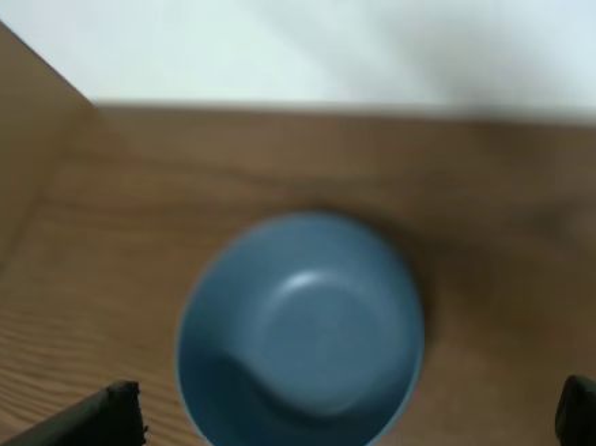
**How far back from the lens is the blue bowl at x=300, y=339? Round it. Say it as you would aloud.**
Fourteen inches

